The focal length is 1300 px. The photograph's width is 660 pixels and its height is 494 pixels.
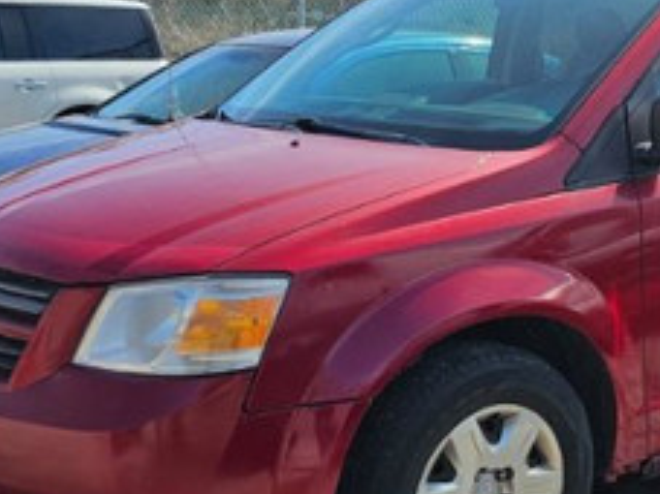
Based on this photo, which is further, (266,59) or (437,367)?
(266,59)

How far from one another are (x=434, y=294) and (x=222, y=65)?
4.94 meters

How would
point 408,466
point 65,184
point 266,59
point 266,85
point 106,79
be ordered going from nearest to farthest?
point 408,466 → point 65,184 → point 266,85 → point 266,59 → point 106,79

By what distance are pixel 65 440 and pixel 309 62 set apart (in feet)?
6.06

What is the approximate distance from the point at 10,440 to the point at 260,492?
1.86 ft

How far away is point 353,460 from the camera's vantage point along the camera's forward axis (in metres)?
2.94

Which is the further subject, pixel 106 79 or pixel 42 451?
pixel 106 79

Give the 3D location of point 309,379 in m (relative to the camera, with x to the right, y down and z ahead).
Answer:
(-0.04, 0.28, 2.84)

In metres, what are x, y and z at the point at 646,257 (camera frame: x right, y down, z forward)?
(0.81, 0.02, 3.31)

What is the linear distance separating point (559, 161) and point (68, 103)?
7.62 metres

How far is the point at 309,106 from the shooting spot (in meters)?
3.99

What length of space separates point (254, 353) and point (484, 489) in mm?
684

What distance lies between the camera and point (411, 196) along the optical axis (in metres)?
3.07

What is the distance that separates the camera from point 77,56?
1047 centimetres

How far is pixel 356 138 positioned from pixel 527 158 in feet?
1.82

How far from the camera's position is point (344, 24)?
4520mm

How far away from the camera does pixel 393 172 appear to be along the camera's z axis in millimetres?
3210

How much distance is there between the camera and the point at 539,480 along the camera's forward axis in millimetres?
3163

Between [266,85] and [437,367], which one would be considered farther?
[266,85]

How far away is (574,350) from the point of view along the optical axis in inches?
129

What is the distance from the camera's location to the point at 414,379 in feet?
9.74

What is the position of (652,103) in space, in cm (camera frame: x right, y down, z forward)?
(83, -38, 331)

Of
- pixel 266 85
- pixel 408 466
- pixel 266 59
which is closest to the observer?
pixel 408 466
